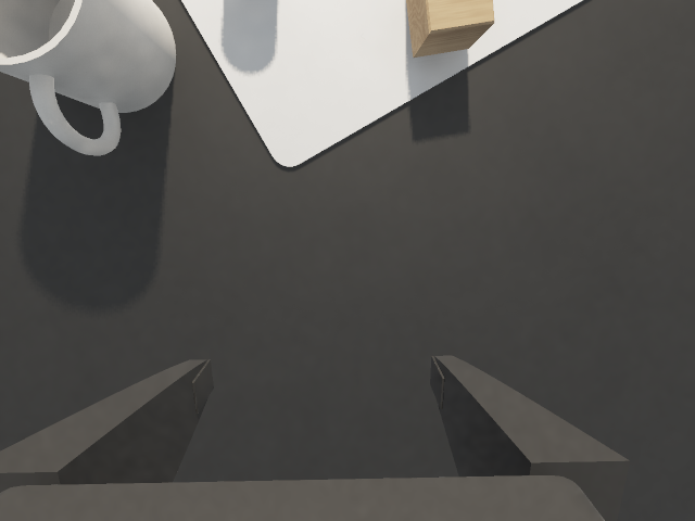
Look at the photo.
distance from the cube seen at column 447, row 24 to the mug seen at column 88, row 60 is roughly 211 mm
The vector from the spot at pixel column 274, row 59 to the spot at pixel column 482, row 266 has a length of 238 mm.
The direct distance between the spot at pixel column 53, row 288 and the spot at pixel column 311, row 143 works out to 241 mm.
